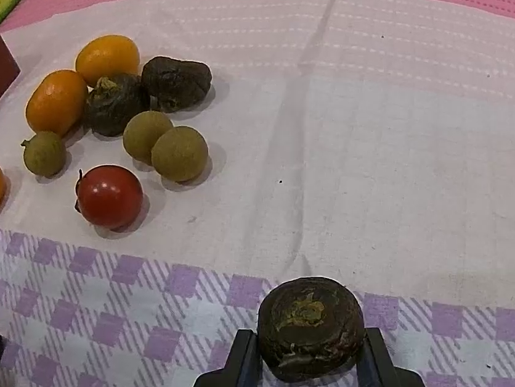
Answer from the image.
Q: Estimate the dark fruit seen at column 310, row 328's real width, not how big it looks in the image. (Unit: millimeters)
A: The real width of the dark fruit seen at column 310, row 328 is roughly 33 millimeters.
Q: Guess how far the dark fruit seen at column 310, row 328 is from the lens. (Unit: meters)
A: Relative to the camera, the dark fruit seen at column 310, row 328 sits at a depth of 0.109 meters.
